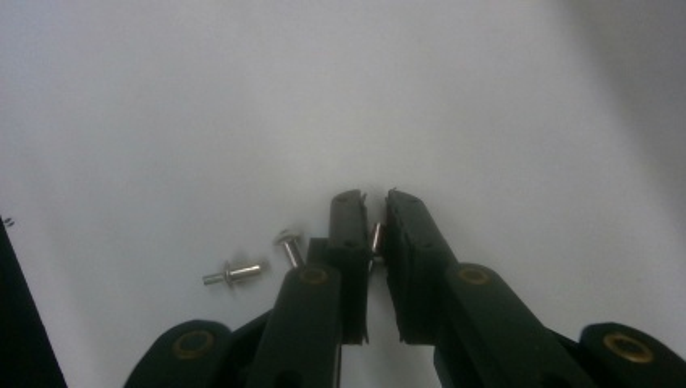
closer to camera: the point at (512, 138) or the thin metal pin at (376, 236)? I'd say the thin metal pin at (376, 236).
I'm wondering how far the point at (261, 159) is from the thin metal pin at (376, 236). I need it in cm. That's roughly 4.8 centimetres.
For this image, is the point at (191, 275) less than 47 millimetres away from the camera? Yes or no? no
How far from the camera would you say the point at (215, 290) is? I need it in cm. The camera is 11.2 centimetres from the point at (215, 290).
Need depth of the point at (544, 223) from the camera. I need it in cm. About 11.3 centimetres.
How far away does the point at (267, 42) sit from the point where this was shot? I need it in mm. Approximately 119 millimetres.
